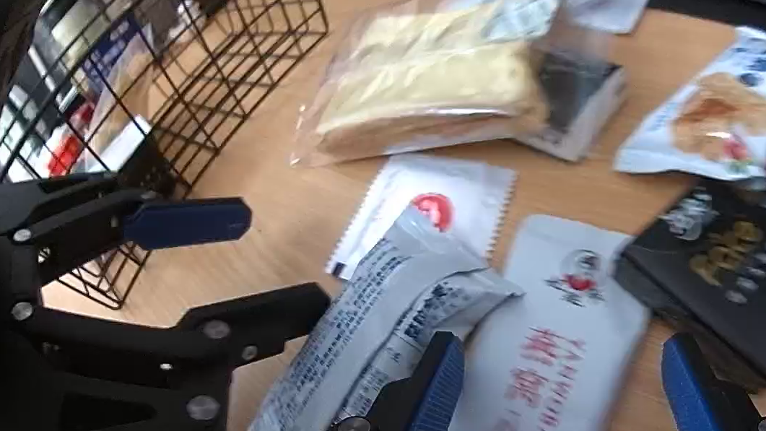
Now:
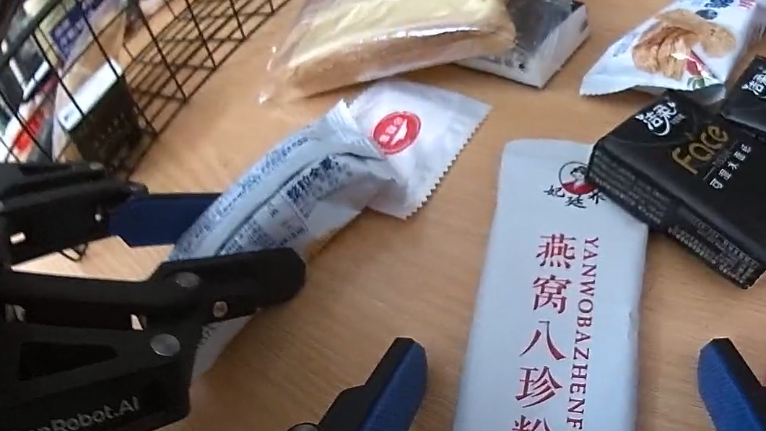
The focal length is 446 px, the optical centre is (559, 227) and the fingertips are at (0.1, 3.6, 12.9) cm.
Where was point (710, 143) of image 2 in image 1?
[740, 245]
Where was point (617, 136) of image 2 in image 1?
[642, 244]
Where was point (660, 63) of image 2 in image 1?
[699, 143]
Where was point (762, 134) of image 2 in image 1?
out of view
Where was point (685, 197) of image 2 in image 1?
[704, 313]
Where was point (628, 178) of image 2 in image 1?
[650, 288]
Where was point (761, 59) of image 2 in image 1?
out of view
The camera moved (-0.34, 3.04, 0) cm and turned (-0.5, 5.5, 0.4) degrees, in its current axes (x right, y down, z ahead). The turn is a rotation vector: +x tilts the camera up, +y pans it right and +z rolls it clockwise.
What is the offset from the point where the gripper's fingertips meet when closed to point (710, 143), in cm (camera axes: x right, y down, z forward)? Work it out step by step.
In image 1: (740, 245)
Lens distortion: small
Without the rotation = (740, 245) rotated by (0.5, -5.5, -0.4) degrees = (692, 239)
Parallax in y = 239 - 143 = 96 px
Pixels from centre = 239 - 227 = 12 px
Depth = (focal length × move down - pixels from centre × move ahead) / parallax = (446 × 3.04 - 12 × 0) / 96 = (1355.84 - 0) / 96 = 1355.84 / 96 = 14.1 cm
Right of the camera ≈ 5.1 cm
Down from the camera ≈ -2.8 cm
Offset = (right, down, depth) - fingertips = (5.1, -2.8, 14.1) - (0.1, 3.6, 12.9) = (5.0, -6.4, 1.2) cm
Between the fingers? no
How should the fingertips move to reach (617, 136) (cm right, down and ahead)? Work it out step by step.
In image 1: (642, 244)
Lens distortion: small
Without the rotation = (642, 244) rotated by (0.5, -5.5, -0.4) degrees = (598, 239)
Parallax in y = 239 - 136 = 103 px
Pixels from centre = 239 - 227 = 12 px
Depth = (focal length × move down - pixels from centre × move ahead) / parallax = (446 × 3.04 - 12 × 0) / 103 = (1355.84 - 0) / 103 = 1355.84 / 103 = 13.2 cm
Right of the camera = (x - centre x) × depth / focal length = (617 - 559) × 13.2 / 446 = 1.7 cm
Down from the camera = (y - centre y) × depth / focal length = (136 - 227) × 13.2 / 446 = -2.7 cm
Offset = (right, down, depth) - fingertips = (1.7, -2.7, 13.2) - (0.1, 3.6, 12.9) = (1.6, -6.3, 0.3) cm
Between the fingers? no
